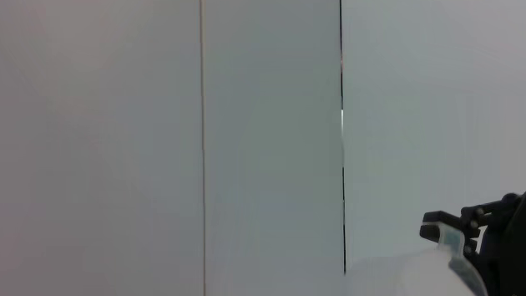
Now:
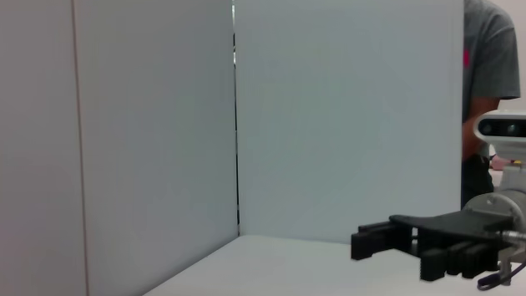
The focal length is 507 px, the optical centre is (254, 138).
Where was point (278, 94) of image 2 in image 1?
[388, 166]
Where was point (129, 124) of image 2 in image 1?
[246, 198]
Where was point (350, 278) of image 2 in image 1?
out of view
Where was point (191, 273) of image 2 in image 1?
out of view
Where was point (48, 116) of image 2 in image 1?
[177, 194]
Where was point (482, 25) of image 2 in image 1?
out of view
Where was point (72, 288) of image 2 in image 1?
out of view
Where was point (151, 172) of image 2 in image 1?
[264, 246]
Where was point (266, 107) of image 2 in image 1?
[376, 178]
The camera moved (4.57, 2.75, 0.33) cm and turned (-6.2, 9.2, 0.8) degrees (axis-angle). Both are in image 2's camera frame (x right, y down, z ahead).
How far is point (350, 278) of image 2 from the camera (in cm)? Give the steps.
Same point in image 1: out of view, so can't triangulate
Depth by eye ≈ 74.4 cm
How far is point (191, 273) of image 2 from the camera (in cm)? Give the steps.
Same point in image 1: out of view, so can't triangulate
Depth by eye ≈ 78.5 cm
